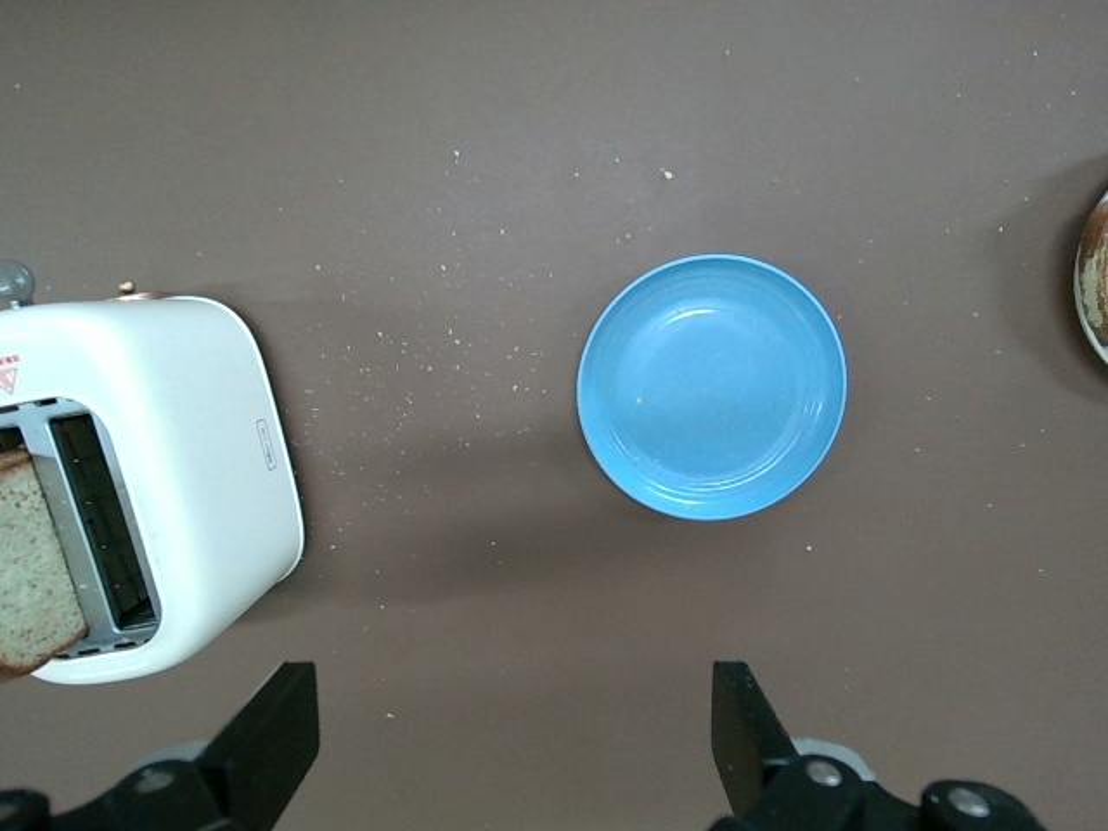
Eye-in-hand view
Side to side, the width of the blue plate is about 19.9 cm.
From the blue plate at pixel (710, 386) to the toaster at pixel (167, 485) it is 36.8 cm.
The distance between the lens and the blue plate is 51.1 cm.
